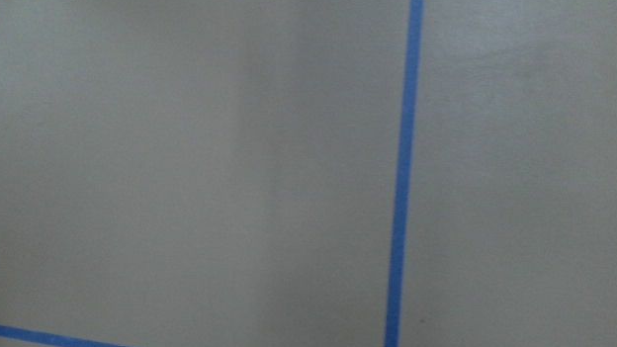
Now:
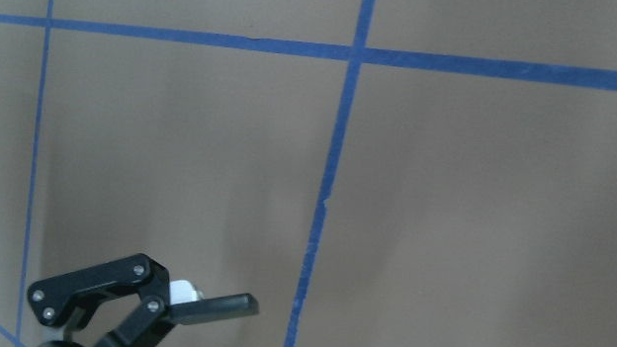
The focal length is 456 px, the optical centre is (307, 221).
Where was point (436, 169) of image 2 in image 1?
out of view
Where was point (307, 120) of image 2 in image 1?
out of view
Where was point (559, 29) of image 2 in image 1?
[56, 312]
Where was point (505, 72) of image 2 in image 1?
[31, 339]
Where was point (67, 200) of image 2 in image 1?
out of view
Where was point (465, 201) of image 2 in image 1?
out of view
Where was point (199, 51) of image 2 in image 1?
out of view
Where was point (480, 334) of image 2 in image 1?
out of view
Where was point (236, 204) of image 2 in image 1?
out of view
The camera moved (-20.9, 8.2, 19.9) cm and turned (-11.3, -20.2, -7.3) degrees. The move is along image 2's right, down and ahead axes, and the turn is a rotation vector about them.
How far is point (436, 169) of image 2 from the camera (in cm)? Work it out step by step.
Same point in image 1: out of view, so can't triangulate
Depth ≈ 29.2 cm
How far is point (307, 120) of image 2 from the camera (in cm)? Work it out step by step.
Same point in image 1: out of view, so can't triangulate
Depth ≈ 34.0 cm
